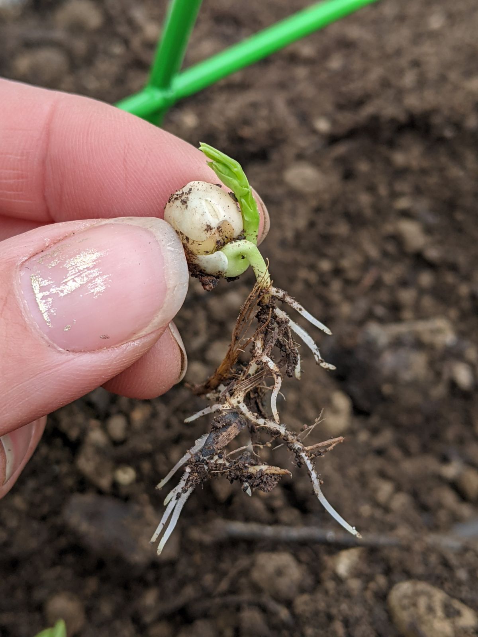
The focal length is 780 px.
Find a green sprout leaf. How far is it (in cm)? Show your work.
Pixel: (238, 187)
Opposite edges: (208, 144), (257, 242)
Apparent size = √((257 - 208)² + (242 - 144)²) = 110 px
Real size ≈ 1.1 cm
Depth = focal length × real size / apparent size = 780 × 1.1 / 110 = 7.8 cm
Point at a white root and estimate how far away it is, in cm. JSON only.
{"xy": [323, 497], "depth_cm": 7.6}
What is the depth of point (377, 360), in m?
0.103
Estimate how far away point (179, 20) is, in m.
0.104
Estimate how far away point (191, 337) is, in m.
0.101
